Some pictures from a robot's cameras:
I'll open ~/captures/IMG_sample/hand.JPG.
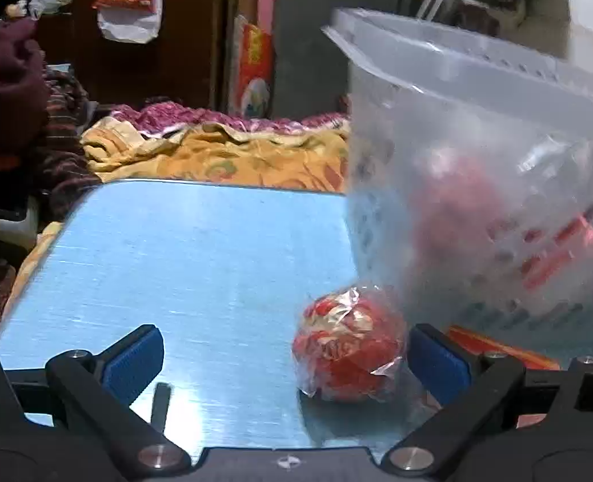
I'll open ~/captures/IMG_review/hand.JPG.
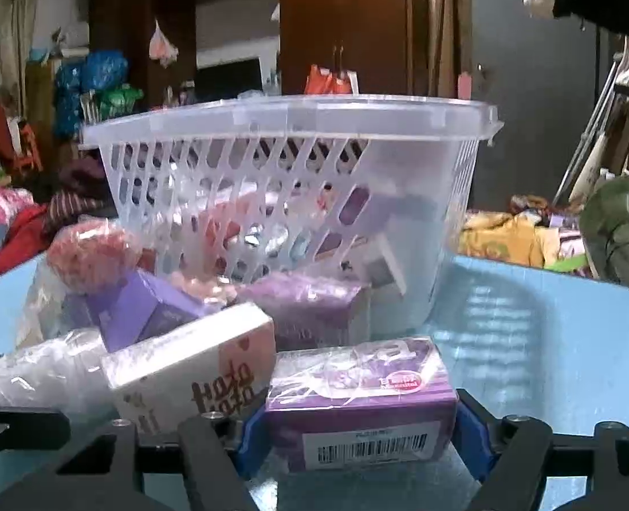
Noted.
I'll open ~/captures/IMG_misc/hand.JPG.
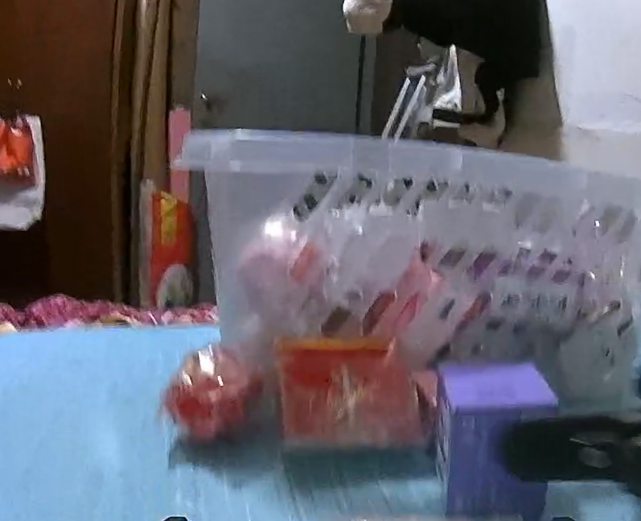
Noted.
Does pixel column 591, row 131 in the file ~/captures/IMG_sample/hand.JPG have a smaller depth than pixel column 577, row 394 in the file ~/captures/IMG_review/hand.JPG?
Yes
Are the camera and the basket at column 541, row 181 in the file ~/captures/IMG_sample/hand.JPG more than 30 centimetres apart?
No
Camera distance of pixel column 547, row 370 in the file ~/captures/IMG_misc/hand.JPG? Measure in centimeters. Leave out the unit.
30.0
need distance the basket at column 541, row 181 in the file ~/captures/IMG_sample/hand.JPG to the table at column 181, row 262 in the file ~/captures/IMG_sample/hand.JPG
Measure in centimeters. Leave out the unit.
17.3
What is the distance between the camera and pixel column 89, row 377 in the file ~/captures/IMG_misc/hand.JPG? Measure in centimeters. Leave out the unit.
30.7
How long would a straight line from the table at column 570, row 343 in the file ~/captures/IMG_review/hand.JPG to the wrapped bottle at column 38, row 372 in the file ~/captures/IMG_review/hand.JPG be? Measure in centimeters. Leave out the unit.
28.6
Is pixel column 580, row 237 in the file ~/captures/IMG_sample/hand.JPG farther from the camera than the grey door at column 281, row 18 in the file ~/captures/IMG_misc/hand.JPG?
No
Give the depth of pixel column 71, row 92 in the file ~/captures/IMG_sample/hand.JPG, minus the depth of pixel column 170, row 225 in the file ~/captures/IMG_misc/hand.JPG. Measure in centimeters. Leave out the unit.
-175.1
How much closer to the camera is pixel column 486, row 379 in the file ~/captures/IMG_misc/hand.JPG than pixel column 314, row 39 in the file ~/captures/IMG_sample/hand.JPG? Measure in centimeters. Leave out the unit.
215.7
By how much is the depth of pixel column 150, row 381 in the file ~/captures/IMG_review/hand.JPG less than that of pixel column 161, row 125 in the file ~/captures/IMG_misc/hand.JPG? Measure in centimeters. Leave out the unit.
248.2
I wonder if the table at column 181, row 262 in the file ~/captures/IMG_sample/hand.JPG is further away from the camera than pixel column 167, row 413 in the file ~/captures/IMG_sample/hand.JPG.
Yes
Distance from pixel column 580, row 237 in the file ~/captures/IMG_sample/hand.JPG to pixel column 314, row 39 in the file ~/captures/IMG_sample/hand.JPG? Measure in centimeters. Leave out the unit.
253.1
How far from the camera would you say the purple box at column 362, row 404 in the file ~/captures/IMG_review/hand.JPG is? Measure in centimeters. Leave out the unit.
11.1
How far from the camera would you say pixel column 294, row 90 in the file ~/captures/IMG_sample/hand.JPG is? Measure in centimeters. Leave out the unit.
250.7
